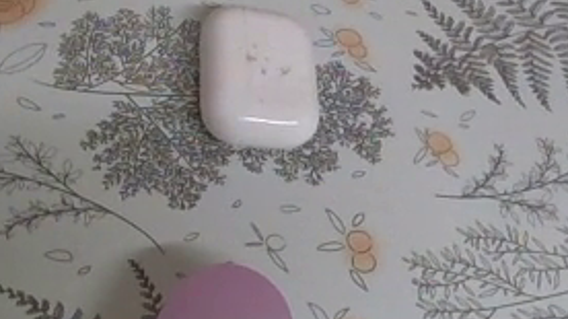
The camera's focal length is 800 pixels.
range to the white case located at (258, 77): 11.5 in
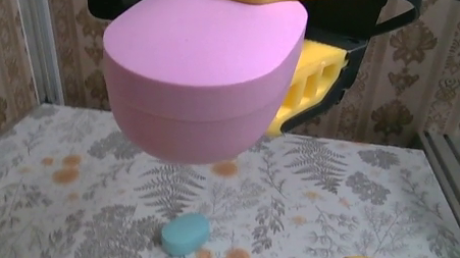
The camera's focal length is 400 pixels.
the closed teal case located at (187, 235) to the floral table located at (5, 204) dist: 10.2 in
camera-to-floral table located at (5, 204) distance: 21.1 in
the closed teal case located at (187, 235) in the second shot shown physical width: 2.3 in
